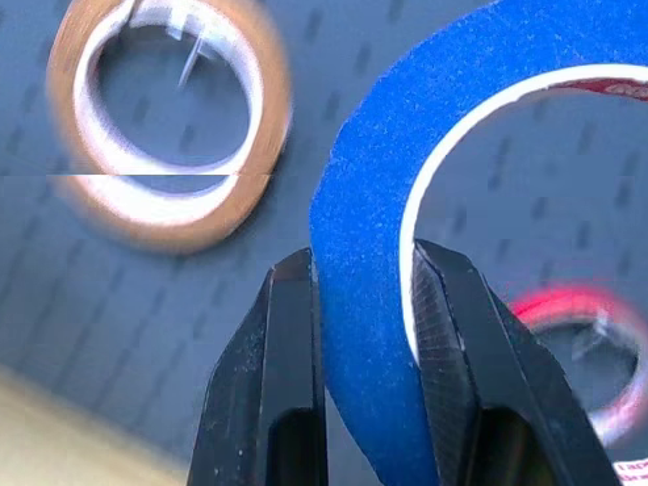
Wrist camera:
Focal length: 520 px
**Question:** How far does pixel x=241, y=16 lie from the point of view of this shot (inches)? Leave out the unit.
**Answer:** 7.4

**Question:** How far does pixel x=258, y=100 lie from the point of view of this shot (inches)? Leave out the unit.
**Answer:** 7.7

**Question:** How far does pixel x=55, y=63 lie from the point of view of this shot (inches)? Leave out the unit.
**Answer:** 7.6

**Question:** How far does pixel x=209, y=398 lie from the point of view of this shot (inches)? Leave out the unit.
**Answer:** 2.6

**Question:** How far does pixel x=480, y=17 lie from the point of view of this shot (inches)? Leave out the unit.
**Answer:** 3.7

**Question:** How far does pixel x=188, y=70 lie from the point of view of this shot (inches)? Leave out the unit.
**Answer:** 7.7

